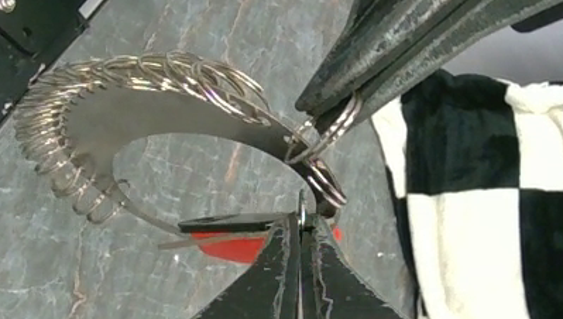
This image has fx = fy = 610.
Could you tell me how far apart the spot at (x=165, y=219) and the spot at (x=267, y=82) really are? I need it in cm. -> Looks like 16.2 cm.
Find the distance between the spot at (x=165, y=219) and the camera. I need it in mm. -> 474 mm or so.
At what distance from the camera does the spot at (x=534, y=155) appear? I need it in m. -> Depth: 0.612 m.
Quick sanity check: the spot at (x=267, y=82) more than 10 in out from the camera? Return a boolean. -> true
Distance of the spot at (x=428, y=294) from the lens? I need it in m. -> Close to 0.658 m.
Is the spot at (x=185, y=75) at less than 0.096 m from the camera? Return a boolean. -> false
